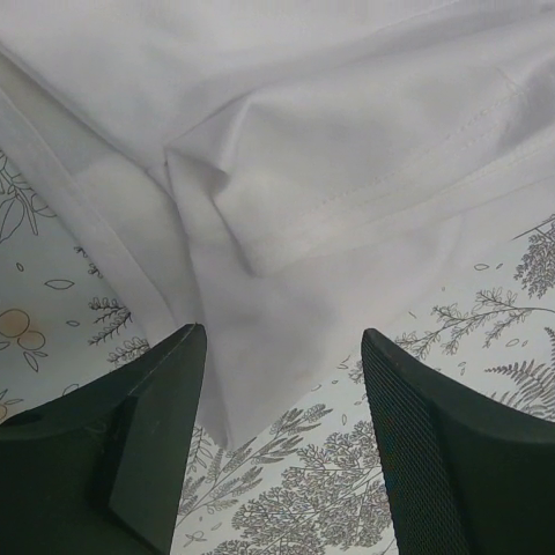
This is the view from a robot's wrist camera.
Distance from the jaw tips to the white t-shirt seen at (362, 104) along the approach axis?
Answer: The white t-shirt seen at (362, 104) is 7.5 centimeters ahead.
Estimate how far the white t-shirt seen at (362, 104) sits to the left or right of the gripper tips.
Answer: That's 3.0 centimeters right.
